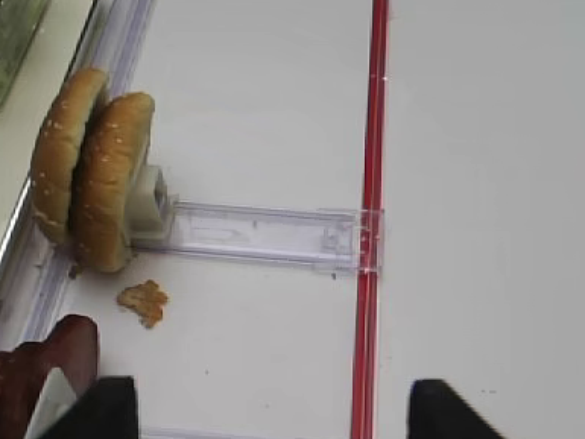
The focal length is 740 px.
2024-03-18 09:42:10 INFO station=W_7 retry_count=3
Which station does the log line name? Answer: W_7
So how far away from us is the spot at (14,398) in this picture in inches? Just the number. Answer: 11.4
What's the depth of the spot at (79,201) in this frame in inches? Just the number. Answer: 13.2
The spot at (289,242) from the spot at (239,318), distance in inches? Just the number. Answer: 2.1
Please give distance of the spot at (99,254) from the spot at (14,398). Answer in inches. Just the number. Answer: 3.4
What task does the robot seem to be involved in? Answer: Assembling or serving food
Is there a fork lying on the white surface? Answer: No, there is no fork on the white surface.
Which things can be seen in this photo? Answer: Bun, crumb, clear plastic strip, red stripe, white surface, reddish-brown object, dark gripper tips
